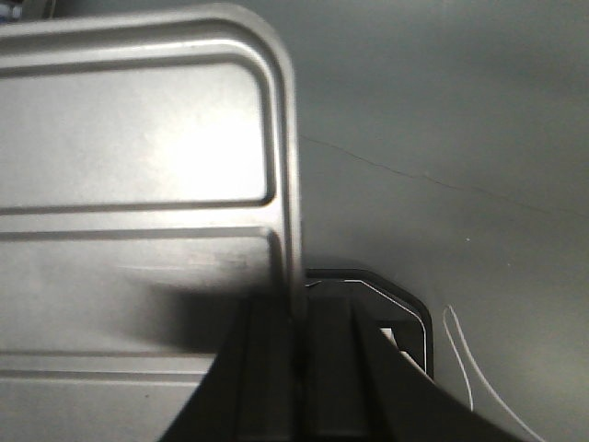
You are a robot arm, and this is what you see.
How far off is the point at x=313, y=426 from the point at x=58, y=280 (inches)? Return JSON.

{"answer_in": 3.6}

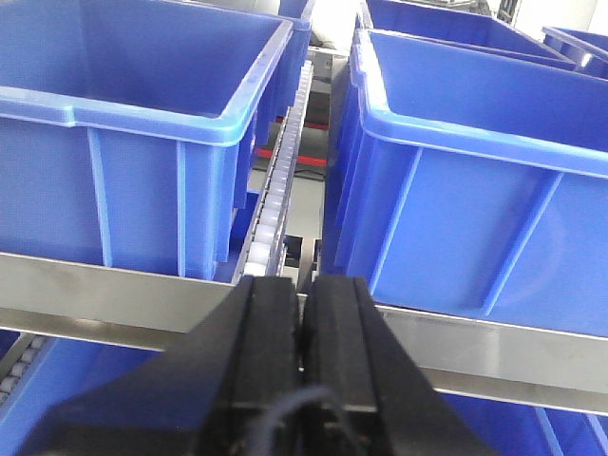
How far off is the steel rail at x=114, y=294 from the point at x=444, y=149 (inches)? Return JSON.

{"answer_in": 11.5}

